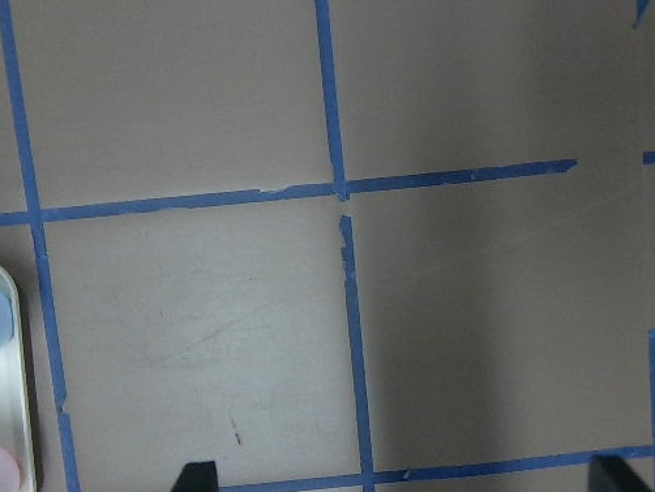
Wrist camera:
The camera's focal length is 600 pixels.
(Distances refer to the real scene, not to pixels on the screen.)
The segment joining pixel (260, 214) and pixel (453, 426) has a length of 23.2cm.
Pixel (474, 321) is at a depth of 48.1cm.
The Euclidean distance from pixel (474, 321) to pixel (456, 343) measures 2.3cm.
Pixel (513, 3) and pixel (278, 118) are 20.0cm apart.
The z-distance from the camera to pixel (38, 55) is 47.4cm.
